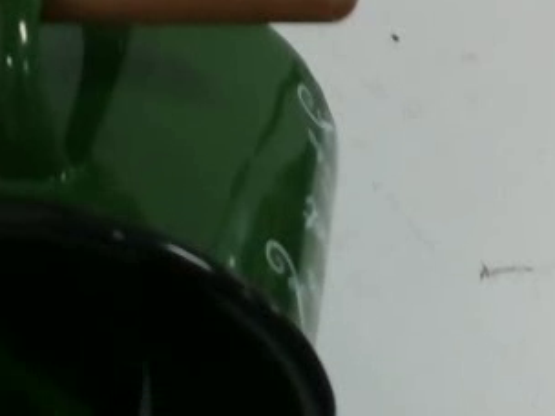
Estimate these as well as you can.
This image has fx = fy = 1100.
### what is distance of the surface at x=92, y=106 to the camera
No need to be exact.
about 18 cm

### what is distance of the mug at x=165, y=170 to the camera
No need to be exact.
about 17 cm

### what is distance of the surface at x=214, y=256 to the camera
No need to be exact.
about 16 cm

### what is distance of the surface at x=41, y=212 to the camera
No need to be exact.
about 16 cm

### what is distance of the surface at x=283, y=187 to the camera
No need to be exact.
about 19 cm

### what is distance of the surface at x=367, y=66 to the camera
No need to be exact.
about 40 cm

